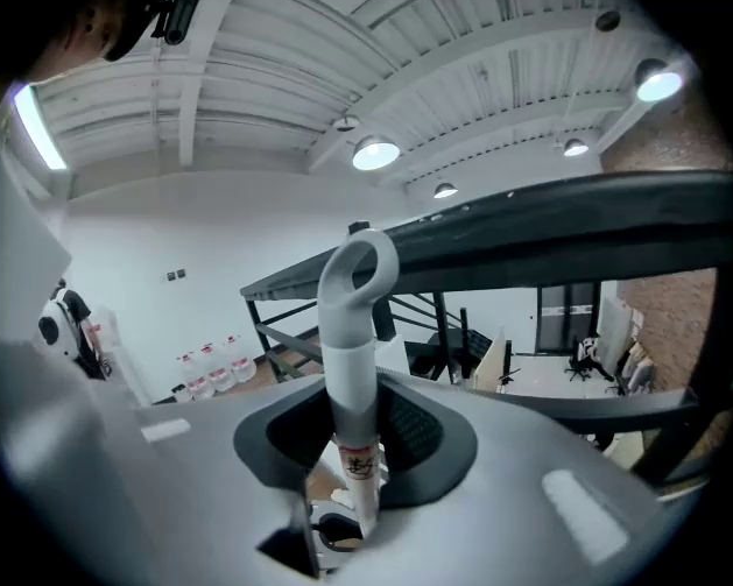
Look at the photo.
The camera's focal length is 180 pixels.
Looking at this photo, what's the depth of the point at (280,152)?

2.09 m

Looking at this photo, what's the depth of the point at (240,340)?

1.74 m

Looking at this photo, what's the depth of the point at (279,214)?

2.21 m

